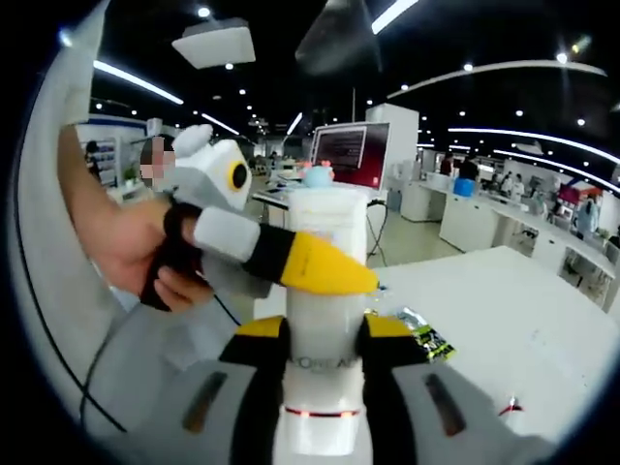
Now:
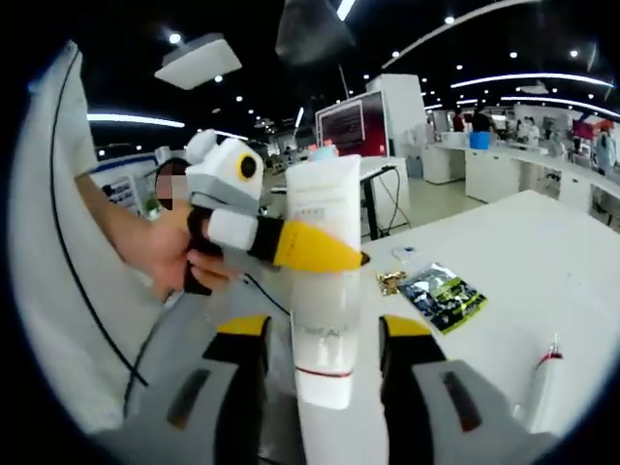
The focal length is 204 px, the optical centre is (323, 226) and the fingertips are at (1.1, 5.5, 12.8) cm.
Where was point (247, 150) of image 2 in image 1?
[241, 157]
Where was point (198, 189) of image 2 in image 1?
[184, 183]
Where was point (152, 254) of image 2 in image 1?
[111, 245]
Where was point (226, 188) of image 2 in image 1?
[214, 190]
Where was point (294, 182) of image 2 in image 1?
[302, 203]
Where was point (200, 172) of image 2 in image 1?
[190, 166]
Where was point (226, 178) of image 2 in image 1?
[215, 180]
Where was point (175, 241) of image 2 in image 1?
[141, 240]
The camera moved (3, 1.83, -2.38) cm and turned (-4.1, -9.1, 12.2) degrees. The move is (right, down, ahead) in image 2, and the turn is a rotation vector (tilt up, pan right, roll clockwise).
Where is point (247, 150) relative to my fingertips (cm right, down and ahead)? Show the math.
Match in image 1: (241, 157)
Lens distortion: too large to triangulate
Estimated depth ≈ 17.2 cm
Right of the camera ≈ -7.1 cm
Down from the camera ≈ -7.2 cm
Offset = (right, down, depth) - fingertips = (-7.1, -7.2, 17.2) - (1.1, 5.5, 12.8) = (-8.2, -12.7, 4.4) cm
Would closing now pinch that exact spot? no
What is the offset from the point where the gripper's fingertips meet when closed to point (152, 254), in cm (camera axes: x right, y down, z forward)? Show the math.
Match in image 1: (111, 245)
Lens distortion: too large to triangulate
Estimated depth ≈ 13.4 cm
Right of the camera ≈ -15.4 cm
Down from the camera ≈ 2.5 cm
Offset = (right, down, depth) - fingertips = (-15.4, 2.5, 13.4) - (1.1, 5.5, 12.8) = (-16.5, -3.0, 0.6) cm
Would closing now pinch that exact spot? no
